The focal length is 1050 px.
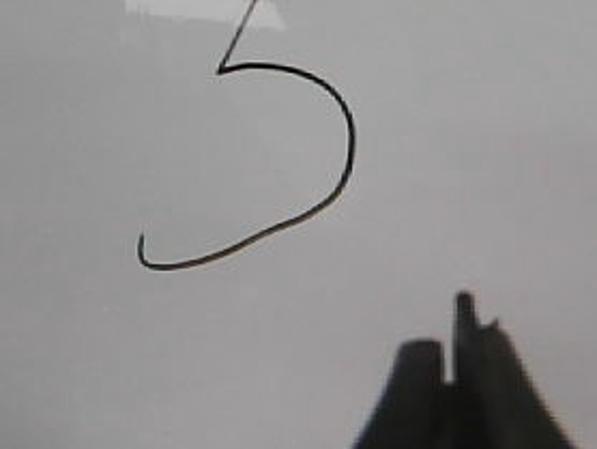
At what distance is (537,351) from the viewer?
0.383 metres

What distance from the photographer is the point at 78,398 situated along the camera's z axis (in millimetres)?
478

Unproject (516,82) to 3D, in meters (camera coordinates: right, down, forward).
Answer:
(0.080, -0.052, 0.383)

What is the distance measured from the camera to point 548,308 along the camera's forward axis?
381 millimetres

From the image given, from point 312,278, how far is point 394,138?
0.212ft

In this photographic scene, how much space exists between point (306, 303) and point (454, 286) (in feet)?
0.205

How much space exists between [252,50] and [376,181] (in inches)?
3.01

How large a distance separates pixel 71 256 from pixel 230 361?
88 millimetres

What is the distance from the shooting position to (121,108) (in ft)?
1.516

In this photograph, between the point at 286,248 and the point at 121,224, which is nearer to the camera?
the point at 286,248

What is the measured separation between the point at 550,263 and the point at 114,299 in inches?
7.47

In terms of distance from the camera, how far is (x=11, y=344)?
492 millimetres

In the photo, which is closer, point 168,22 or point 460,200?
point 460,200

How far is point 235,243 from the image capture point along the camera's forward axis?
439 mm

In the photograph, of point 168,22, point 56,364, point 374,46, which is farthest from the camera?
point 56,364

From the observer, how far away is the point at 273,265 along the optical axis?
0.431m

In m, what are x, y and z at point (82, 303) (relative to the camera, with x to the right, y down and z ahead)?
(-0.091, 0.033, 0.474)

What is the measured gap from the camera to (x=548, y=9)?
37.6cm

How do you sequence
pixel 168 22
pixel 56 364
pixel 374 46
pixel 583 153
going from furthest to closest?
pixel 56 364
pixel 168 22
pixel 374 46
pixel 583 153

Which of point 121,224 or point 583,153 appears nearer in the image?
point 583,153

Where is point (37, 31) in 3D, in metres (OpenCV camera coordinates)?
(-0.113, -0.085, 0.480)

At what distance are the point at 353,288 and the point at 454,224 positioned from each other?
0.159 ft

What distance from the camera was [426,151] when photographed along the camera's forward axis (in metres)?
0.400
